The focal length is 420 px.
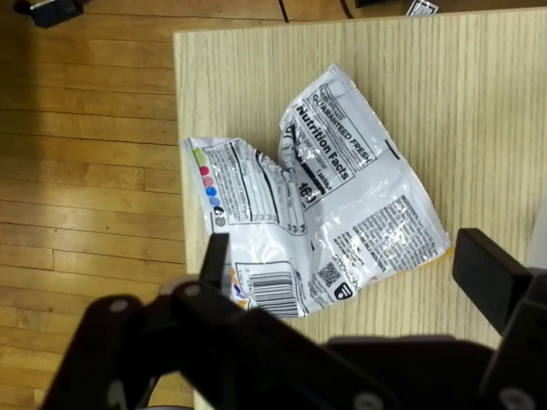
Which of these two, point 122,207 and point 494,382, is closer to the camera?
point 494,382

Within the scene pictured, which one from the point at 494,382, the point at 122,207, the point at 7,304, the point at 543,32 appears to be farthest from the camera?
the point at 7,304

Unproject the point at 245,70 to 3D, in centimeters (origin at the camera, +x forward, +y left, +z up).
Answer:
(23.4, 1.6, 7.6)

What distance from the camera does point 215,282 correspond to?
12.1 centimetres

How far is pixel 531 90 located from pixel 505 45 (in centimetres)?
2.7

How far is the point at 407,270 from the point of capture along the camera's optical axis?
0.243 meters

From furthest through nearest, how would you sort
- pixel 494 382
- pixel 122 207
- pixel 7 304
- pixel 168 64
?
1. pixel 7 304
2. pixel 122 207
3. pixel 168 64
4. pixel 494 382

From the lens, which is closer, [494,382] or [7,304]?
[494,382]

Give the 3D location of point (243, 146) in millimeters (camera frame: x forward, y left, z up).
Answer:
(202, 15, 29)

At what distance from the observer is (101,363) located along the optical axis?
8.5 centimetres

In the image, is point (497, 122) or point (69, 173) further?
point (69, 173)

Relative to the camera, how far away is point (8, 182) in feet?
3.465

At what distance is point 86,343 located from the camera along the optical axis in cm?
9.2

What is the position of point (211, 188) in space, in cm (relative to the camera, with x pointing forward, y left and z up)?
(21.0, 3.1, 0.9)

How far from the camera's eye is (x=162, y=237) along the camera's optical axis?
1.032m

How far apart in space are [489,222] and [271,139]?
0.426 feet

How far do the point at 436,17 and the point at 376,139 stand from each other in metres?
0.075

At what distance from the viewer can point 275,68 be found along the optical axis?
0.232 metres

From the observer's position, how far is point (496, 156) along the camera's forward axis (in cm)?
22.7

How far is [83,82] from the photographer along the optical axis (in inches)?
38.96

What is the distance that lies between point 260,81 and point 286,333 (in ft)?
0.575

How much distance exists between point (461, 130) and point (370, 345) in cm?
17.2

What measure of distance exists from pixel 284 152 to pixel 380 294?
4.23 inches
